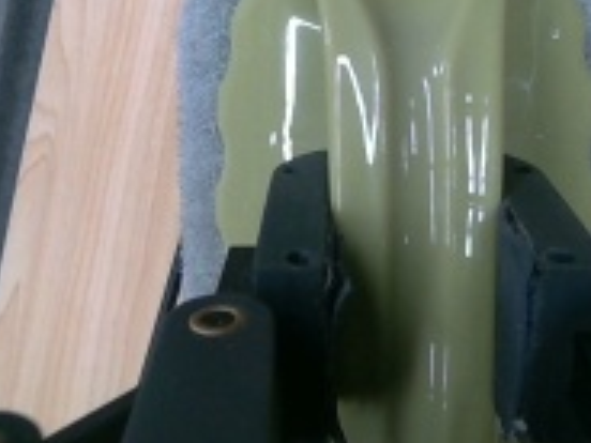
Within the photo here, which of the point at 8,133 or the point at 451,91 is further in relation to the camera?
the point at 8,133

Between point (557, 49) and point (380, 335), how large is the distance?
1.79 inches

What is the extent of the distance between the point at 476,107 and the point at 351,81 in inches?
0.61

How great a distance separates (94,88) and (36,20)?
0.975m

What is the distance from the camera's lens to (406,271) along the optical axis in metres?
0.085

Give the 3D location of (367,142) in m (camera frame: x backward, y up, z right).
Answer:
(-0.084, 0.010, 0.009)

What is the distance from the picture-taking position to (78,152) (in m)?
0.368

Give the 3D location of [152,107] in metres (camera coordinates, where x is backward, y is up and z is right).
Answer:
(-0.343, 0.057, -0.070)

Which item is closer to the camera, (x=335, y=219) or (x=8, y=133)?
(x=335, y=219)

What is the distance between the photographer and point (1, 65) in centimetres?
127.2

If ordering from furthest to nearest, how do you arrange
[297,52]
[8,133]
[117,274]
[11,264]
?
1. [8,133]
2. [11,264]
3. [117,274]
4. [297,52]

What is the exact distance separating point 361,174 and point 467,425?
33 millimetres

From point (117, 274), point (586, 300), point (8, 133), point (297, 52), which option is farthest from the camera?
point (8, 133)

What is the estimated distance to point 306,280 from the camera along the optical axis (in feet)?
0.248

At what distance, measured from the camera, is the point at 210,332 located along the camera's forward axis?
71mm

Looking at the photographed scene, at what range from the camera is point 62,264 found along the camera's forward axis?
1.226 ft

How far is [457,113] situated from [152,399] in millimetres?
47

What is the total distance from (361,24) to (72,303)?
1.046ft

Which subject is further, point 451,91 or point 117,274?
point 117,274

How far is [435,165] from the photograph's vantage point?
83 mm

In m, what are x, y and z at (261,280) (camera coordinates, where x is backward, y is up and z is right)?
(-0.077, -0.006, -0.004)

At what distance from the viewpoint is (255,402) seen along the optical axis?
0.202 feet

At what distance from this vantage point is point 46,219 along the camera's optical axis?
0.380m
